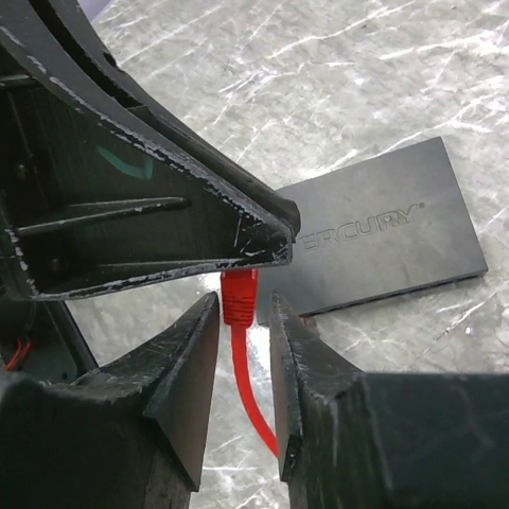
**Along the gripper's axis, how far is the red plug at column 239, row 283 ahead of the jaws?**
About 0.6 cm.

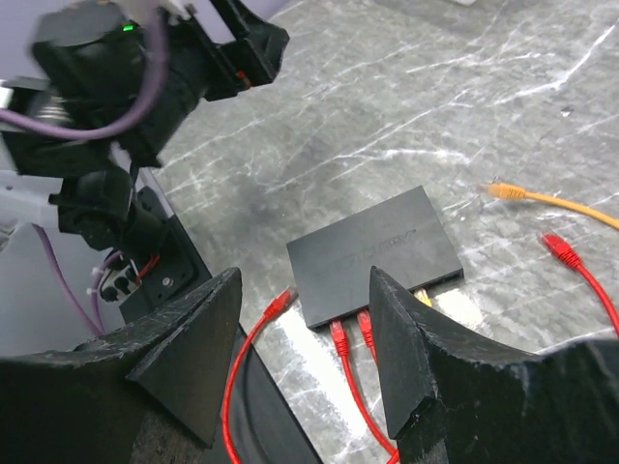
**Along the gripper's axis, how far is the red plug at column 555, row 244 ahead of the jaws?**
About 12.7 cm.

